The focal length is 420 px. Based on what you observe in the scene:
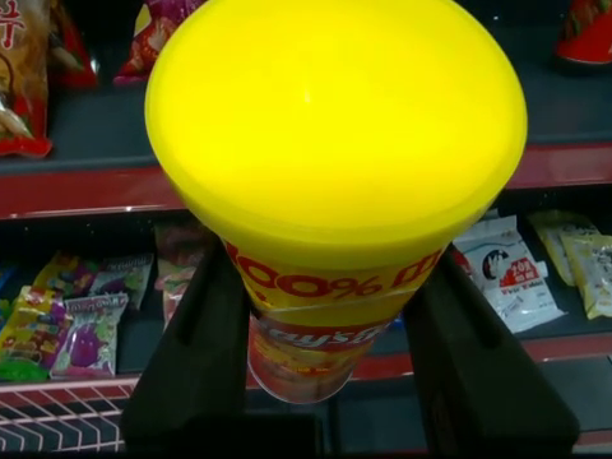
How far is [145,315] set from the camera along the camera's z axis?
2.415ft

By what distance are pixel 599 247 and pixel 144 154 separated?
87.4 centimetres

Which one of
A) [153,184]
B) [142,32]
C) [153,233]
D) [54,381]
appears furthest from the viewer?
[153,233]

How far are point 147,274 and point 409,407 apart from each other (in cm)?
71.6

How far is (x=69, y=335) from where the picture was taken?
68.5 cm

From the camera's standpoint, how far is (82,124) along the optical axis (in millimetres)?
421

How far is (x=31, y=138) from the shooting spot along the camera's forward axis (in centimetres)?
37.7

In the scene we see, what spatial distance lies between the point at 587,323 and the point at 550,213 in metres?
0.259

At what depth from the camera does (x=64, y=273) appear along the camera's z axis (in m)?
0.792

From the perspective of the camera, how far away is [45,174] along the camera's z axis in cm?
36.7

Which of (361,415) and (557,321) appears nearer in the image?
(557,321)

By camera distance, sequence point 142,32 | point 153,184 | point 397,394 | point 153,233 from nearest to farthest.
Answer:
1. point 153,184
2. point 142,32
3. point 153,233
4. point 397,394

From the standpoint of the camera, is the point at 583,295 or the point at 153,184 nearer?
the point at 153,184

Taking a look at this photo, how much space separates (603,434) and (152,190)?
49.13 inches

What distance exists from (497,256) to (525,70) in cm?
37.3

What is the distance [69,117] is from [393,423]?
96.0 cm

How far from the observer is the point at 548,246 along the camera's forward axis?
0.852m

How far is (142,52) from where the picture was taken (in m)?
0.471

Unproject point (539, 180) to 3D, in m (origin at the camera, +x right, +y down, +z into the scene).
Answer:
(0.230, -0.048, 0.411)

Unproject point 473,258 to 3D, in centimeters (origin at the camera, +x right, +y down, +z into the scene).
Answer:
(31.3, 5.5, 77.6)

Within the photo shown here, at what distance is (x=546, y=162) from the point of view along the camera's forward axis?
40.6cm

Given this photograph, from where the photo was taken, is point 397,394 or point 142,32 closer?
point 142,32

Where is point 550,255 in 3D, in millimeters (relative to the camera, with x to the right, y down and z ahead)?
(494, 54, 843)
